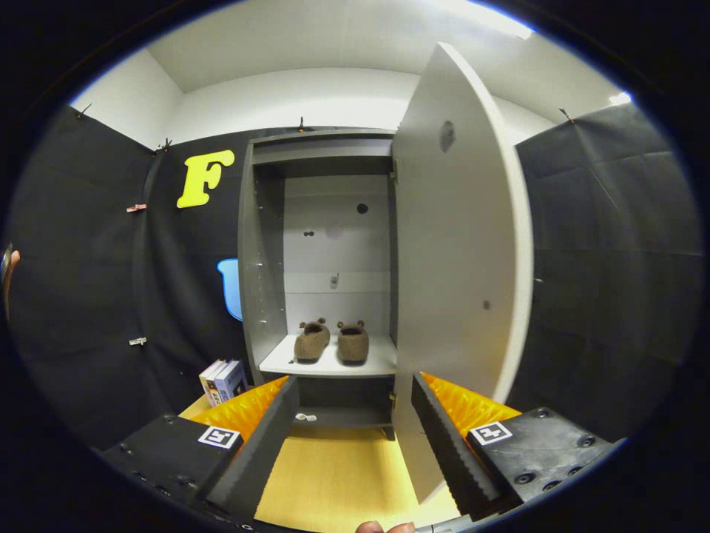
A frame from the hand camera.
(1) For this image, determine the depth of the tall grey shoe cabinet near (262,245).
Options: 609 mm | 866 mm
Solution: 609 mm
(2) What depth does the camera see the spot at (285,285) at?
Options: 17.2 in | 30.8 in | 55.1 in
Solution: 30.8 in
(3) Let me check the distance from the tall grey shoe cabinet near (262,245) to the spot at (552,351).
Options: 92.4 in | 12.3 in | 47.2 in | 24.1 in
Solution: 47.2 in
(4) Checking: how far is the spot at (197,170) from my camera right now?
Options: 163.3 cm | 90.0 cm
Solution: 90.0 cm
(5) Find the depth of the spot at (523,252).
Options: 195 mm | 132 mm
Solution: 132 mm
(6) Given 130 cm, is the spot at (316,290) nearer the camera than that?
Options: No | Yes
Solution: Yes
